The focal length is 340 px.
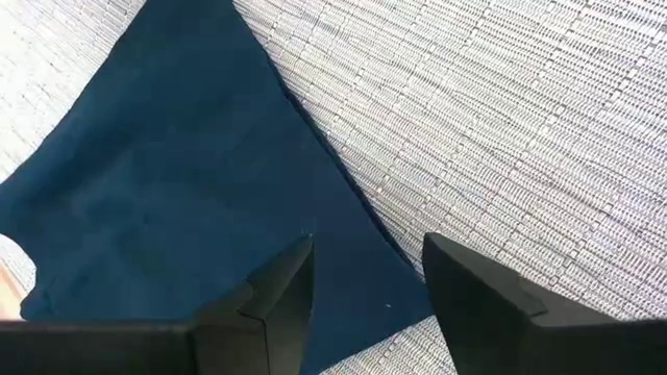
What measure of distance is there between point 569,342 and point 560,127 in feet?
0.338

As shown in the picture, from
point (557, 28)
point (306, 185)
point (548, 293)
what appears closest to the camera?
point (548, 293)

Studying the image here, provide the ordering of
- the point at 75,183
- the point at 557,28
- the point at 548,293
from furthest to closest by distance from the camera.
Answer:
1. the point at 75,183
2. the point at 557,28
3. the point at 548,293

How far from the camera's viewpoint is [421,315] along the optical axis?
145 mm

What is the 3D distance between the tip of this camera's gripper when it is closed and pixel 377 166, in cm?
5.3

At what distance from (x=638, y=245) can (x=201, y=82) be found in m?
0.211

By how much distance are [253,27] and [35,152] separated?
0.197m

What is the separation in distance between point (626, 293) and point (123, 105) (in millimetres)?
270

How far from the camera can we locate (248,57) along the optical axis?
0.584 ft

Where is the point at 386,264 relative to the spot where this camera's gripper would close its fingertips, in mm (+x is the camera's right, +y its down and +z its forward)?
(12, 15, 41)

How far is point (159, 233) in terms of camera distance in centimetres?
20.8

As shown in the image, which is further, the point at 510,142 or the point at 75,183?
the point at 75,183

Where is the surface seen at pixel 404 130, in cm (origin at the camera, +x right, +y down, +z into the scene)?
(3.0, -2.6, 14.8)

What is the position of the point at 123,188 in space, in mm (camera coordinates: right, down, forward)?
(-137, -1, 216)

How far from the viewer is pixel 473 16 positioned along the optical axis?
138mm

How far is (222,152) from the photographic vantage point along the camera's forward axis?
7.28 inches

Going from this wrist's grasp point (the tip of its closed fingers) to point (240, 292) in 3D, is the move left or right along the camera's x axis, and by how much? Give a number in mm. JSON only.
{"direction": "left", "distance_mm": 29}

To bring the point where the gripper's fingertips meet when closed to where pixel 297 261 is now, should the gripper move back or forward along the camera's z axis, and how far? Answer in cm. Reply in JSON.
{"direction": "back", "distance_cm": 2.8}

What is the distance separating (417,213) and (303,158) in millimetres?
60

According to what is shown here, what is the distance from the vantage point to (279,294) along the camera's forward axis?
6.5cm

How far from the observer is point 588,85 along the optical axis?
123 mm

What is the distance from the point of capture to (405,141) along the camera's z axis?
0.148 meters

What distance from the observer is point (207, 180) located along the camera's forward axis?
189mm

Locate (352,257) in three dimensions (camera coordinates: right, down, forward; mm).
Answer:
(8, 32, 156)

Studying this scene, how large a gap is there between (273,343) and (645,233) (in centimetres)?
13.2

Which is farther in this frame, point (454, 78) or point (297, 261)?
point (454, 78)

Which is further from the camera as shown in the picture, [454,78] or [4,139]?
[4,139]
